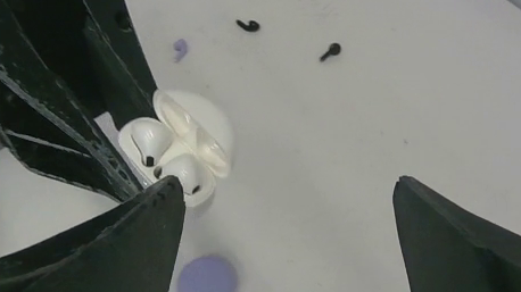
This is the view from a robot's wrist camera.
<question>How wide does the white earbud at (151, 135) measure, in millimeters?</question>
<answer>15</answer>
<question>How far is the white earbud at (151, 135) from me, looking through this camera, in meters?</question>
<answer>0.179</answer>
